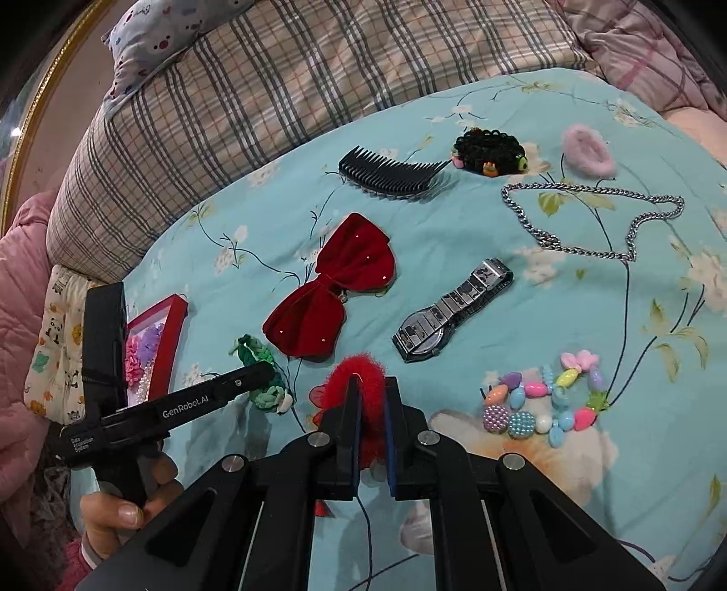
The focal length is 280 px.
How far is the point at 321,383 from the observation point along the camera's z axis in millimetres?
192

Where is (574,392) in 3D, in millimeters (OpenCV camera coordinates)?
(101, 40, 106)

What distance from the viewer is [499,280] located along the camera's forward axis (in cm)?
15.6

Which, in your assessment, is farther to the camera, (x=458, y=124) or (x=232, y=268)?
(x=232, y=268)

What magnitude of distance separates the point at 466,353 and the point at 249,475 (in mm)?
126

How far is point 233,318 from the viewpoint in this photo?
303 millimetres

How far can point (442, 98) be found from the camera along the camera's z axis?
30.4 centimetres

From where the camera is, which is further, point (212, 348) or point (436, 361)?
point (212, 348)

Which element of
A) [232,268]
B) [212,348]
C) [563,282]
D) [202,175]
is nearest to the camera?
[563,282]

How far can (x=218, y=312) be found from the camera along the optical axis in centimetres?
32.3

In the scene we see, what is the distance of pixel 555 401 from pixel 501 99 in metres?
0.354

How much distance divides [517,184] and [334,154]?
24.6cm

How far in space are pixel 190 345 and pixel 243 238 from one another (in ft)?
0.543

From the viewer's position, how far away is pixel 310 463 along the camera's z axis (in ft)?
0.222

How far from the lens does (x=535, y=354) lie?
5.05 inches

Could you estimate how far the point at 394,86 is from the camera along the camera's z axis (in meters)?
0.343

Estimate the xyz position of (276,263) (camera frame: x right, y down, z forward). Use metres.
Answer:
(-0.106, -0.055, 0.306)

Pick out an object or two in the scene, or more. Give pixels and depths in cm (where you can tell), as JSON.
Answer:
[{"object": "pastel bead bracelet", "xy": [545, 401]}, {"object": "pink fuzzy tie", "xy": [588, 149]}, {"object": "metal watch", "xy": [450, 313], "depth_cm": 16.2}, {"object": "red fuzzy hair tie", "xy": [364, 365]}, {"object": "black beaded scrunchie", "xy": [488, 152], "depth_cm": 20.1}, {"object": "plaid pillow", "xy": [272, 90], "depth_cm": 33.5}]
